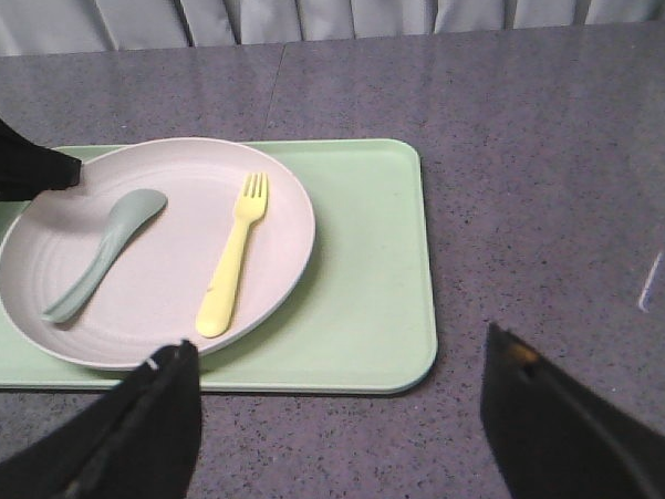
farther one between the point at 629,156 and the point at 123,387	the point at 629,156
farther one between the point at 236,14 and the point at 437,188	the point at 236,14
farther one between the point at 386,381 and the point at 165,162	the point at 165,162
measured depth of the point at 30,434	33 centimeters
